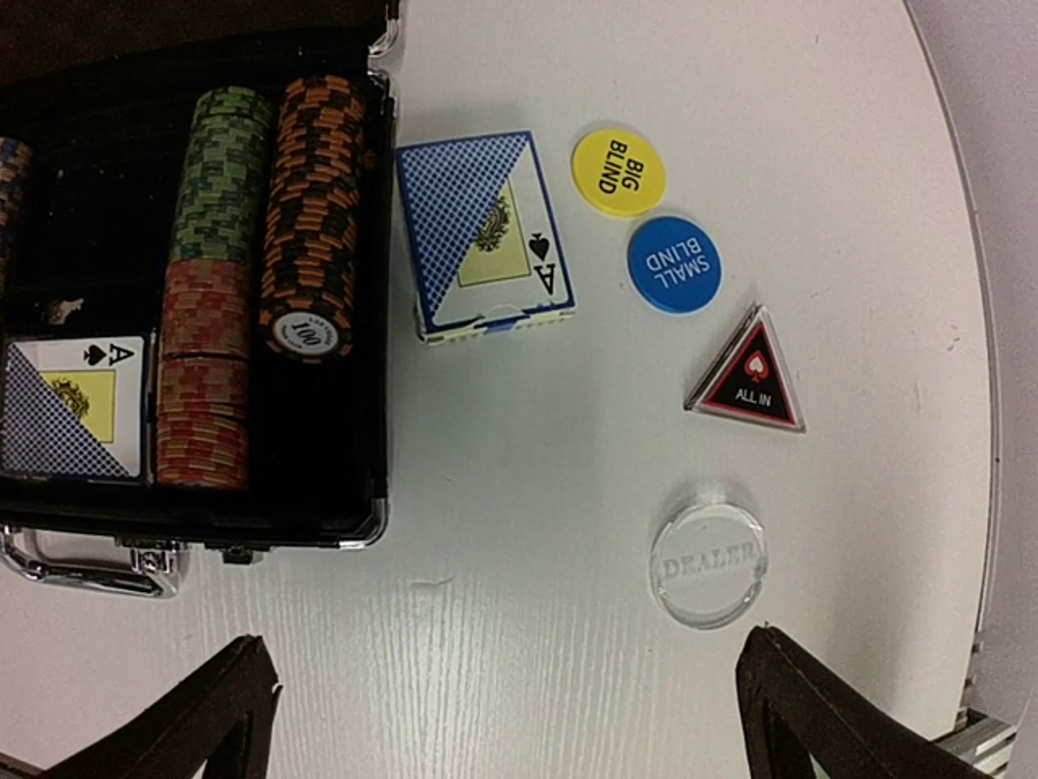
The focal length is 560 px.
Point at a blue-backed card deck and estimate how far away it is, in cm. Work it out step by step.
Position in the image: (488, 260)
Opposite edges: (411, 246), (553, 220)
Apparent size = sqrt((553 - 411)^2 + (246 - 220)^2) = 144 px
Physical size: about 6.3 cm
Distance = focal length * physical size / apparent size = 560 * 6.3 / 144 = 24.5 cm
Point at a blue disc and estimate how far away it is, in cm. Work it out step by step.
Position in the image: (672, 258)
Opposite edges: (652, 221), (697, 310)
Apparent size = sqrt((697 - 652)^2 + (310 - 221)^2) = 100 px
Physical size: about 4.9 cm
Distance = focal length * physical size / apparent size = 560 * 4.9 / 100 = 27.4 cm
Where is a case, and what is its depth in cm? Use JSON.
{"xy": [102, 122], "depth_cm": 20.1}
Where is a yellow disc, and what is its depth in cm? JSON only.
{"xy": [618, 171], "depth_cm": 26.5}
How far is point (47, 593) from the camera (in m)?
0.206
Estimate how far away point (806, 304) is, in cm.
27.8
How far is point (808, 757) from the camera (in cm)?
7.4
